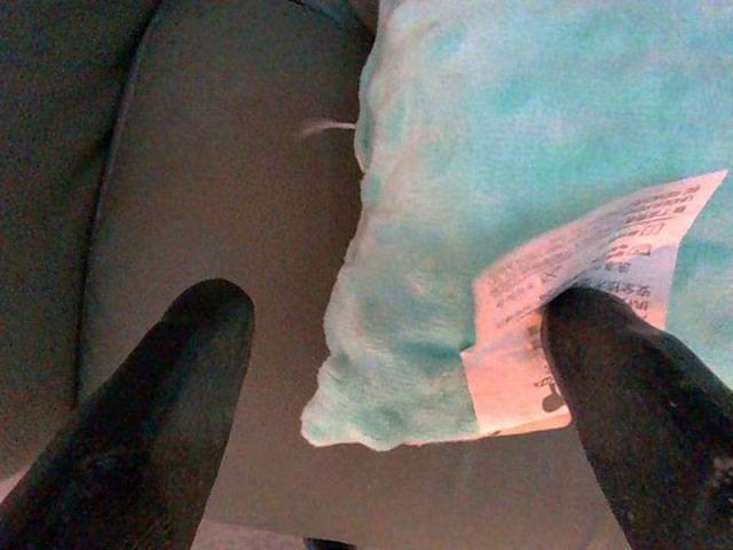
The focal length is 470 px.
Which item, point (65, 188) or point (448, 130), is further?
point (65, 188)

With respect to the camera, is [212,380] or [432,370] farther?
[432,370]

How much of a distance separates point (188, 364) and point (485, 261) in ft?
0.193

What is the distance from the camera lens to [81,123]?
0.536 ft

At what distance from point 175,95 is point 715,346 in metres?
0.194

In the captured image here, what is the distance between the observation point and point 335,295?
120 millimetres

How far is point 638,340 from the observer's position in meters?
0.075

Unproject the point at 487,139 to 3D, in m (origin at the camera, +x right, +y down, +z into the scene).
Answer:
(0.022, -0.025, 0.086)

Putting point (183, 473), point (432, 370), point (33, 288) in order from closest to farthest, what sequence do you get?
point (183, 473) < point (432, 370) < point (33, 288)

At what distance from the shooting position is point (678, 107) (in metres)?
0.086

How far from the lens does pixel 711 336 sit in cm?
11.4

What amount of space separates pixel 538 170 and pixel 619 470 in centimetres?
5.3

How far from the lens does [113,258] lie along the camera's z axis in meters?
0.175

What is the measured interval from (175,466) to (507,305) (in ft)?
0.227

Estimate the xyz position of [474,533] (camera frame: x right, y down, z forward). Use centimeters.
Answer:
(4.3, 10.6, 18.9)

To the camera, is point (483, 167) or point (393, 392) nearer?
point (483, 167)

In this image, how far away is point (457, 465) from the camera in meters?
0.177

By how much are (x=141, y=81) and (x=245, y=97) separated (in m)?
0.041

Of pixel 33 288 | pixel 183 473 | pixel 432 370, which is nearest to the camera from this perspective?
pixel 183 473

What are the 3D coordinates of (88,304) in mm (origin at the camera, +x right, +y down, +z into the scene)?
(-107, 11, 175)

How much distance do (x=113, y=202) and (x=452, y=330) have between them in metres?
0.141

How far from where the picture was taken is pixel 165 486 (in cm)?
6.2

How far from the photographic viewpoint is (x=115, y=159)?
176mm
